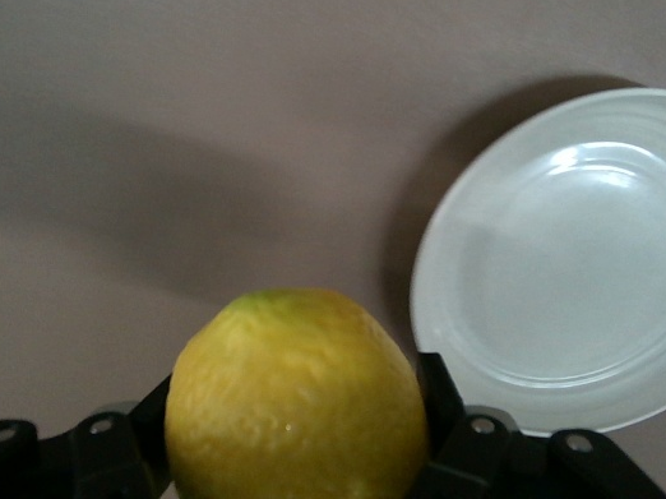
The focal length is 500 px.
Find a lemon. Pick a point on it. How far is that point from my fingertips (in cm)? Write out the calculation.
Where the fingertips would meet: pixel (316, 385), depth ≈ 16.4 cm
Lemon: pixel (296, 400), depth ≈ 10.1 cm
Forward = object depth - fingertip depth = 10.1 - 16.4 = -6.3 cm
Right of the fingertips ≈ 0.0 cm
Down from the fingertips ≈ -2.1 cm
Straight-line distance = √(forward² + right² + down²) = √((-6.3)² + 0.0² + (-2.1)²) = 6.6 cm
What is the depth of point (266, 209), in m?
0.25
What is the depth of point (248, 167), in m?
0.24
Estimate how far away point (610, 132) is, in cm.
23.6
